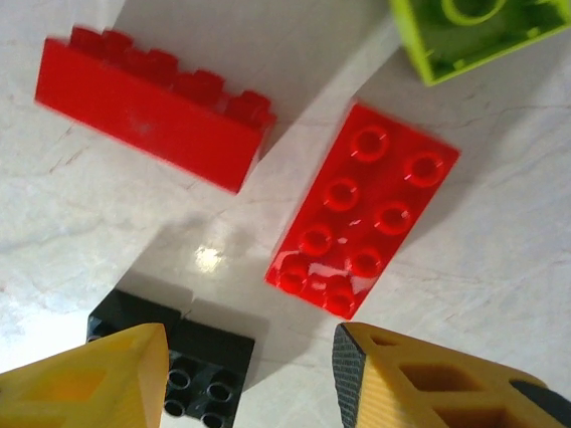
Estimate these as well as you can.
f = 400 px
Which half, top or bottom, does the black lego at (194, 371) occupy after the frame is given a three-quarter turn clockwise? bottom
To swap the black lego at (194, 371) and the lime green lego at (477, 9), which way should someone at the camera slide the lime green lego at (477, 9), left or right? left
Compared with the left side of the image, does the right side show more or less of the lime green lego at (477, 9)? more
